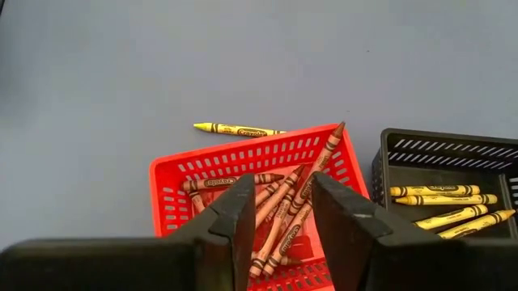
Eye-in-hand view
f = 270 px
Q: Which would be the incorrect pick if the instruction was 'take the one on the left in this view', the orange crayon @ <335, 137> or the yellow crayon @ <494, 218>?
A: The yellow crayon.
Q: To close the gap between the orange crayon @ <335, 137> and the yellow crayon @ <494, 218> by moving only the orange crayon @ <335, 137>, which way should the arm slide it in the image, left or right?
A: Right.
